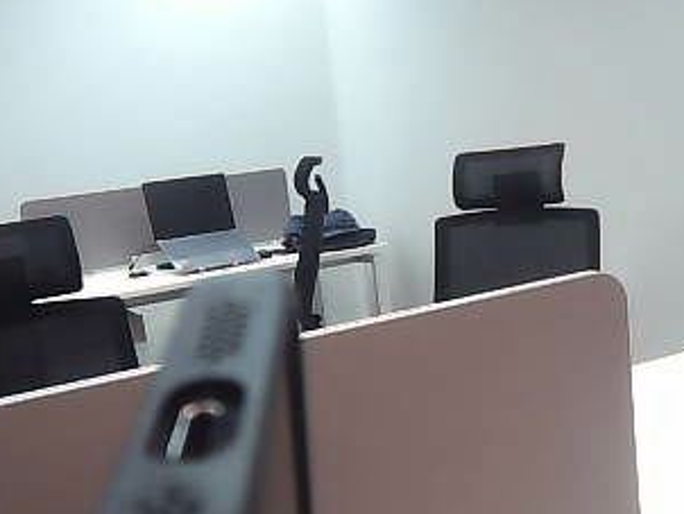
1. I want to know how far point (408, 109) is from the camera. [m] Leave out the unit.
4.59
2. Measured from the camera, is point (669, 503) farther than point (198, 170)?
No.
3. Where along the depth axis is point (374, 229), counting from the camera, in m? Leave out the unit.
4.71
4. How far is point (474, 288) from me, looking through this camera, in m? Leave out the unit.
2.84
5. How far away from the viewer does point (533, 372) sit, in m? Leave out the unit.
0.89
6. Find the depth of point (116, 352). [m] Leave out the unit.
2.08
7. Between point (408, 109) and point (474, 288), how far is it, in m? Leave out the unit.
1.90
